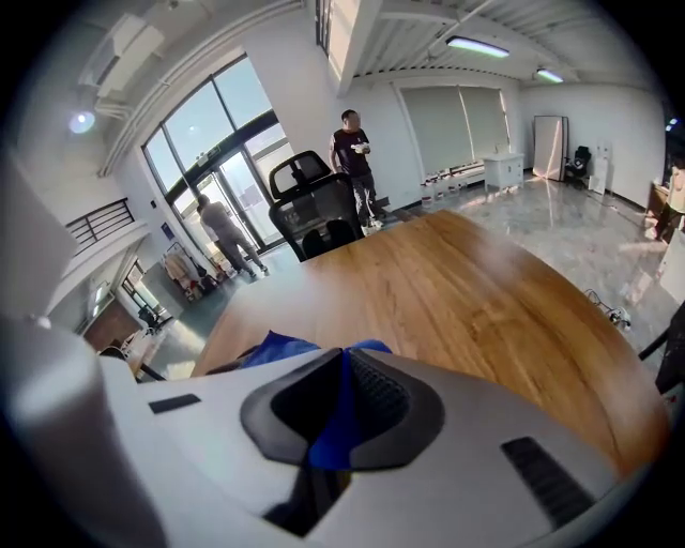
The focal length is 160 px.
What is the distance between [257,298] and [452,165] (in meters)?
4.374

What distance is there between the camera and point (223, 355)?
0.379m

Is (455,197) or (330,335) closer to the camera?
(330,335)

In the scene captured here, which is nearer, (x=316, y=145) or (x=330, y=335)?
(x=330, y=335)

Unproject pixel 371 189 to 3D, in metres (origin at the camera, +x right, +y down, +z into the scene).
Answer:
(0.443, -1.251, 2.380)

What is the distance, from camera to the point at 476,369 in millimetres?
166

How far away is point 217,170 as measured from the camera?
111.11 inches

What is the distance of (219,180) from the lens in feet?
9.694

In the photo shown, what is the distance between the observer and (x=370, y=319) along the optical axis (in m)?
0.316

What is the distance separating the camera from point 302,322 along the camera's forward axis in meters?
0.382

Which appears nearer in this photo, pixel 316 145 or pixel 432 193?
pixel 316 145

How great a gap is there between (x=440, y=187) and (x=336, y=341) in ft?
12.833

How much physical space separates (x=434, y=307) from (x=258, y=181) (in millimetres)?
4049

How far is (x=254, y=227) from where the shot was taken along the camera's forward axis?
11.989ft

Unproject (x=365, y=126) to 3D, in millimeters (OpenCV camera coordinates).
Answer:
(409, -2682, 2450)

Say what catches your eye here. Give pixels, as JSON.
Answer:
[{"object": "cloth", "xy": [273, 350]}]

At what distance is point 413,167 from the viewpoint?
2.898m

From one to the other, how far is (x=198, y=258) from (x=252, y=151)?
3032mm
